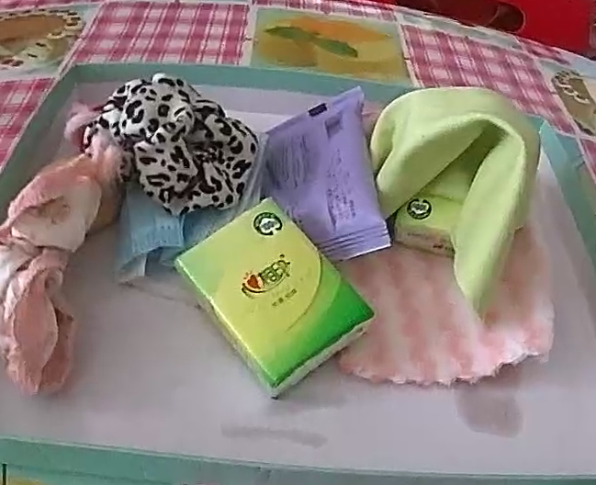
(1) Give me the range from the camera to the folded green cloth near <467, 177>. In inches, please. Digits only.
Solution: 9.4
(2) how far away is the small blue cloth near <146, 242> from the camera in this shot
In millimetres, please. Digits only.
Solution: 229
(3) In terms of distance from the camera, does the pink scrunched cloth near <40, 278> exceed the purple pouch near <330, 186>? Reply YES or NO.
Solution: NO
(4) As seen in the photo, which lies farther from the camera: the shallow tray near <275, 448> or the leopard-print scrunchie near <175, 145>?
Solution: leopard-print scrunchie
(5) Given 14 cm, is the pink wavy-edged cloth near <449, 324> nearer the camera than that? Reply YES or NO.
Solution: NO
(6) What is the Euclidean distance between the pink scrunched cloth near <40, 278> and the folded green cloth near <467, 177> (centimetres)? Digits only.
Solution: 17.7
